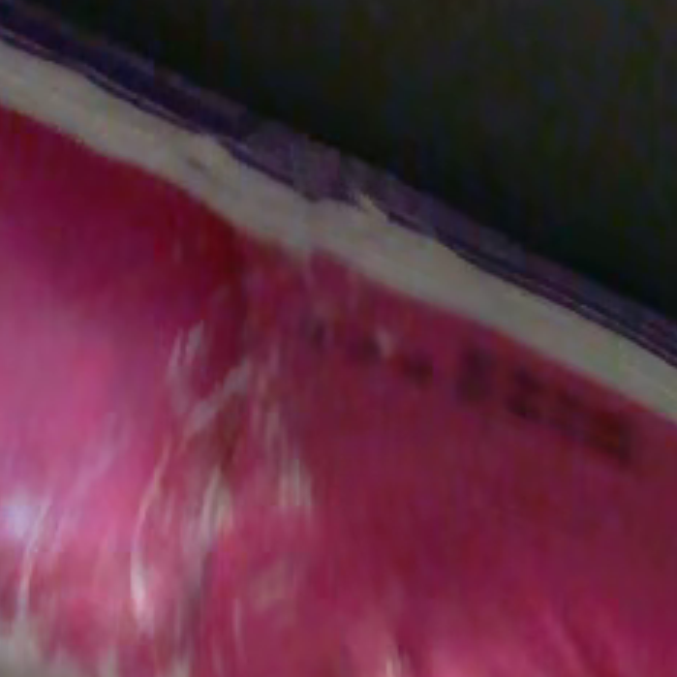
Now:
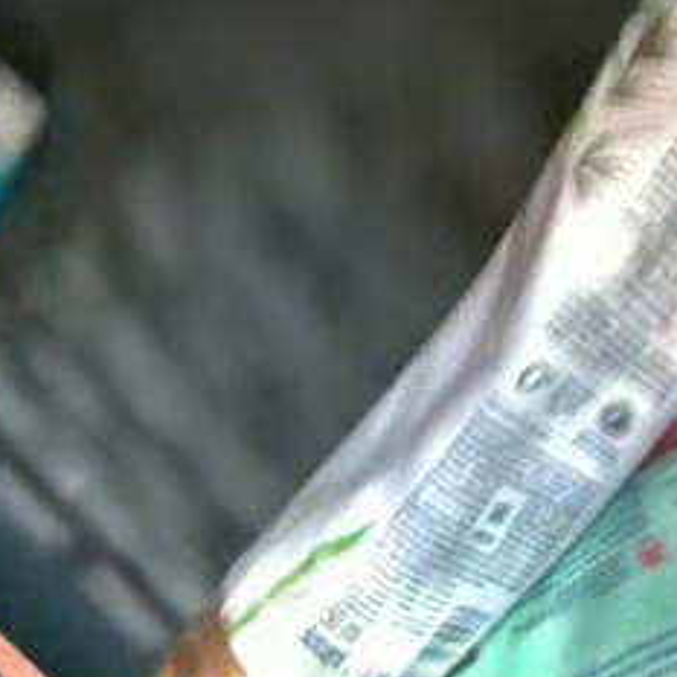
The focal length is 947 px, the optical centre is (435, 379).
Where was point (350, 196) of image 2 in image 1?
hidden
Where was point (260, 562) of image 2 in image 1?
out of view
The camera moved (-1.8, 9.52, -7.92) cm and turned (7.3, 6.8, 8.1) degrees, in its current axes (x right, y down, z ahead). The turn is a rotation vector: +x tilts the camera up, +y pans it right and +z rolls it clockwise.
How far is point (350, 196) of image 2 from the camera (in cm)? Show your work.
Match in image 1: hidden, so can't triangulate
Depth ≈ 21.7 cm
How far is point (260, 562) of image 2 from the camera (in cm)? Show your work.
Match in image 1: out of view, so can't triangulate
Depth ≈ 19.1 cm
